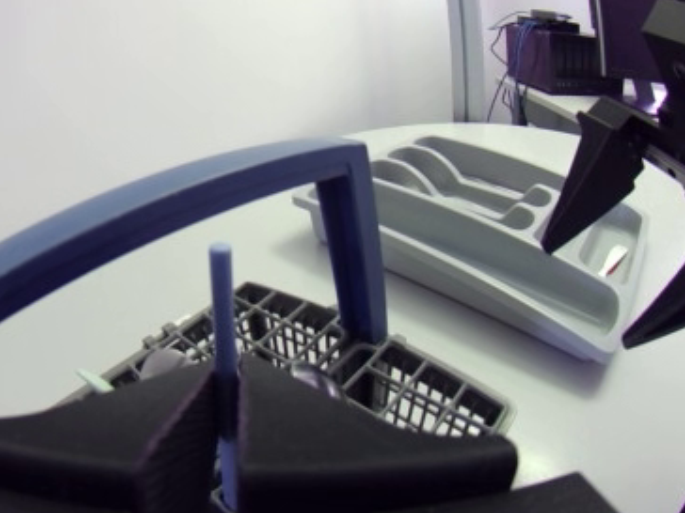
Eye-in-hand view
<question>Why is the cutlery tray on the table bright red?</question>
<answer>It isn't red; it's light grey.</answer>
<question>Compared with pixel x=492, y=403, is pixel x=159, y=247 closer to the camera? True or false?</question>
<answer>false</answer>
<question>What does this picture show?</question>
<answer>It shows robot grippers working around a cutlery basket and a grey cutlery tray on a white table.</answer>
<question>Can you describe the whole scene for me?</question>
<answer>A grey dishwasher cutlery basket with a blue handle sits on a white table, with black gripper jaws in the foreground holding a thin blue stick-like item over it. Behind the basket is a light grey cutlery tray that is mostly empty, with another black gripper reaching in from the right. Further back there is a white wall and a desk with dark computer equipment and cables.</answer>
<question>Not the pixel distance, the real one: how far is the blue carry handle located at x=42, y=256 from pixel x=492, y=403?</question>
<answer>~149 mm</answer>
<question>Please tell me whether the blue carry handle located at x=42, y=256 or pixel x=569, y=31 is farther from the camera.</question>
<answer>pixel x=569, y=31</answer>
